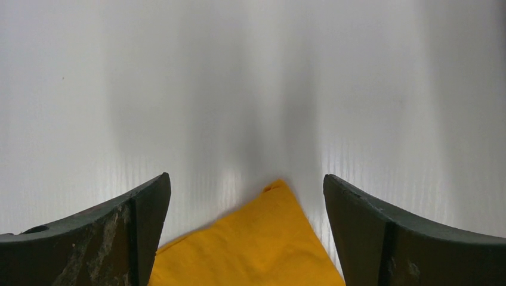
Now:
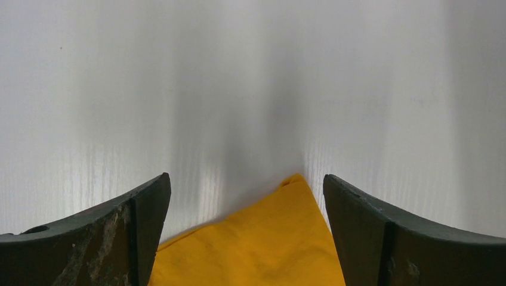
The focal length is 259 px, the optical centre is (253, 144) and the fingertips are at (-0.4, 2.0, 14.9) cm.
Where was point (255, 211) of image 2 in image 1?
[239, 217]
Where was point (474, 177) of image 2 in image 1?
[465, 174]
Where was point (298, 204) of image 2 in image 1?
[282, 209]
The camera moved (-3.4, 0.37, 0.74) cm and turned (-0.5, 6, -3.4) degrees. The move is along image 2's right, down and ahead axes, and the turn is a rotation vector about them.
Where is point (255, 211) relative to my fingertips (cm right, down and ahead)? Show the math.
Same point in image 1: (239, 217)
Lens distortion: small
Without the rotation = (239, 217) rotated by (0.5, -6, 3.4) degrees = (207, 214)
Shift in x = 207 - 255 = -48 px
Pixels from centre = 207 - 253 = -46 px
Depth = (focal length × move right - pixels from centre × move ahead) / shift = (259 × (-3.4) - (-46) × 0.74) / (-48) = (-880.6 - (-34.04)) / (-48) = -846.56 / (-48) = 17.6 cm
Right of the camera = (x - centre x) × depth / focal length = (255 - 253) × 17.6 / 259 = 0.1 cm
Down from the camera = (y - centre y) × depth / focal length = (211 - 144) × 17.6 / 259 = 4.6 cm
Offset = (right, down, depth) - fingertips = (0.1, 4.6, 17.6) - (-0.4, 2.0, 14.9) = (0.5, 2.6, 2.7) cm
If I closed now, would that point be between the fingertips? no
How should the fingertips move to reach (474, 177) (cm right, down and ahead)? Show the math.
Same point in image 1: (465, 174)
Lens distortion: small
Without the rotation = (465, 174) rotated by (0.5, -6, 3.4) degrees = (421, 180)
Shift in x = 421 - 474 = -53 px
Pixels from centre = 421 - 253 = 168 px
Depth = (focal length × move right - pixels from centre × move ahead) / shift = (259 × (-3.4) - 168 × 0.74) / (-53) = (-880.6 - 124.32) / (-53) = -1004.92 / (-53) = 19.0 cm
Right of the camera ≈ 16.5 cm
Down from the camera ≈ 2.4 cm
Offset = (right, down, depth) - fingertips = (16.5, 2.4, 19.0) - (-0.4, 2.0, 14.9) = (16.9, 0.4, 4.1) cm
If I closed now, would that point be between the fingertips? no
